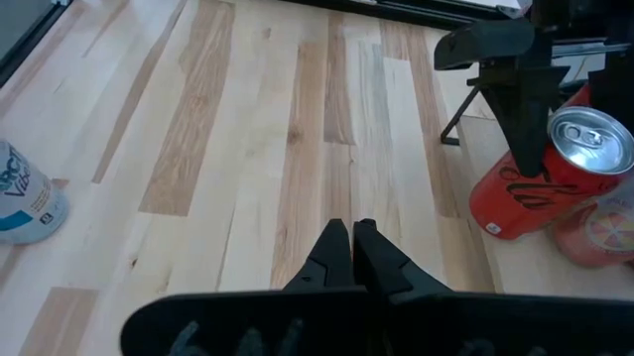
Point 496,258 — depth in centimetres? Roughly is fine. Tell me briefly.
I'd say 29 centimeters.
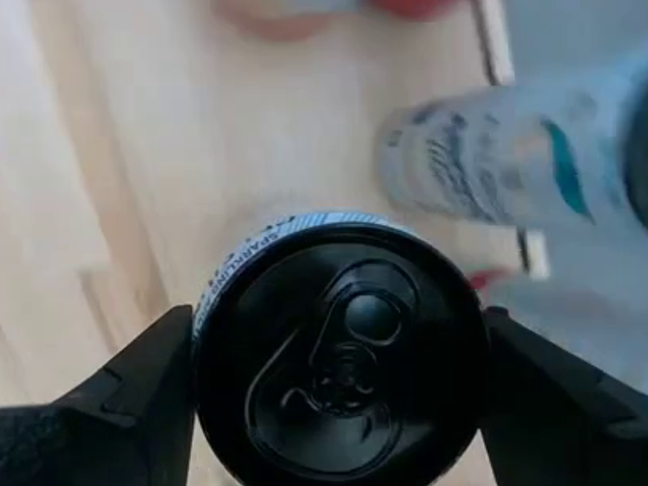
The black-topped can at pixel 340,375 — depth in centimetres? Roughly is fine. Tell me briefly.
I'd say 9 centimeters.
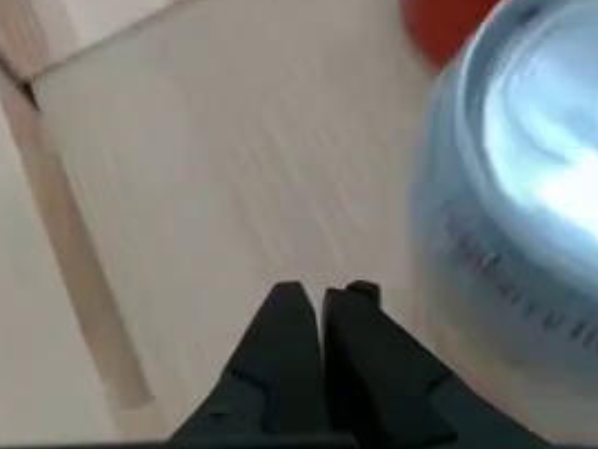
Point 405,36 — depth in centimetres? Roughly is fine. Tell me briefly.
I'd say 25 centimeters.
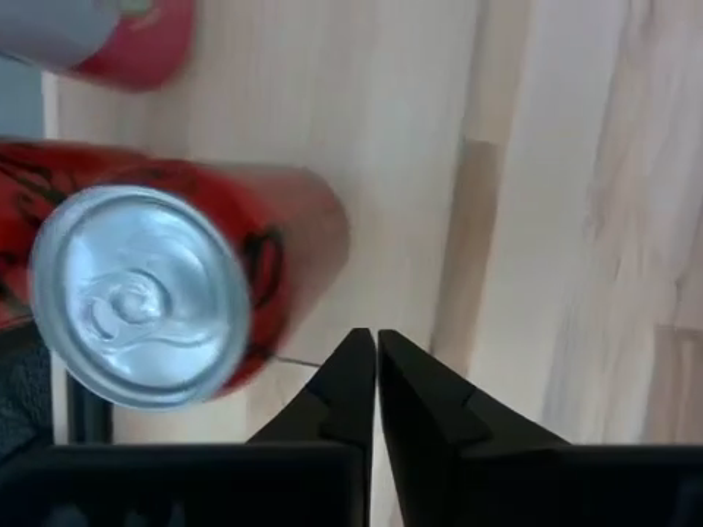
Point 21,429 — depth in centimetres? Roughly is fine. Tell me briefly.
I'd say 68 centimeters.
